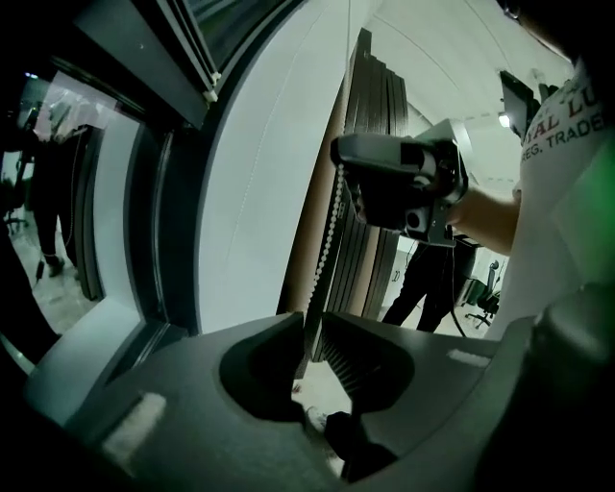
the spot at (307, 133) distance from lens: 0.314 m
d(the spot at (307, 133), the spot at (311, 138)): 0.019 m
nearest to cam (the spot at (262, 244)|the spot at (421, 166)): the spot at (421, 166)
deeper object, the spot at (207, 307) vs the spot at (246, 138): the spot at (207, 307)
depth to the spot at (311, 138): 0.321 m
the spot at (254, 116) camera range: 0.272 m
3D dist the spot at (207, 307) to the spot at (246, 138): 0.482 m
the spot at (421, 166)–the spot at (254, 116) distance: 0.375 m
